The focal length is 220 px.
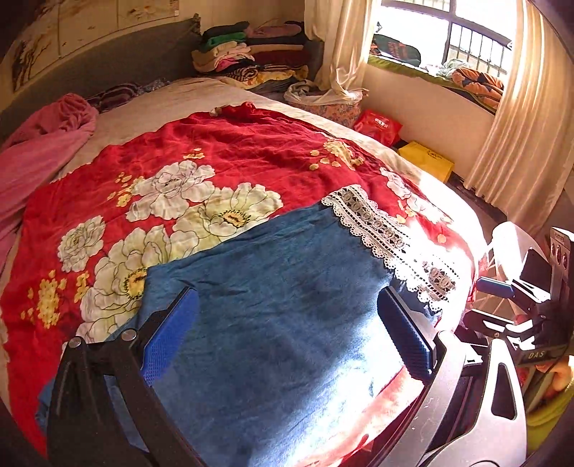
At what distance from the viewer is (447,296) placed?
0.192m

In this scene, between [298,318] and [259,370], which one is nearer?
[259,370]

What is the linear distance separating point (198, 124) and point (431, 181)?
576mm

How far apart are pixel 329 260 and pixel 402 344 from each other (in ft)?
0.528

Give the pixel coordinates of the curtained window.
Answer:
(448, 36)

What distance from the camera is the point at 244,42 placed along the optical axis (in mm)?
1248

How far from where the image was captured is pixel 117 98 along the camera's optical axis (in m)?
1.019

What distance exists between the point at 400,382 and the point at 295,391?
0.111 m

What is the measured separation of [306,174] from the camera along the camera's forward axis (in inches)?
14.04

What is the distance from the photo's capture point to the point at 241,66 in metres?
1.274

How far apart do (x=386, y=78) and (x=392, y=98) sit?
0.567ft

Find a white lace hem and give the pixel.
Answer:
(387, 237)

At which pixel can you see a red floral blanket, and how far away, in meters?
[222,162], 0.389 meters

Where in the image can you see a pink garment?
(47, 144)

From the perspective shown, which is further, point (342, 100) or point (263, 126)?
point (342, 100)

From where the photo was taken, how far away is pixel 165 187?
12.60 inches

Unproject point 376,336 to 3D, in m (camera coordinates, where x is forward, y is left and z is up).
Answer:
(0.184, -0.087, -0.104)

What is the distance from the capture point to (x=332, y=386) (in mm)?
154

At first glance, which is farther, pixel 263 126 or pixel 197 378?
pixel 263 126

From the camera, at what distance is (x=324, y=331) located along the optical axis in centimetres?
18.7

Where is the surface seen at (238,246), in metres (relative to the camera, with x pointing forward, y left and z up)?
(0.238, 0.053, -0.019)
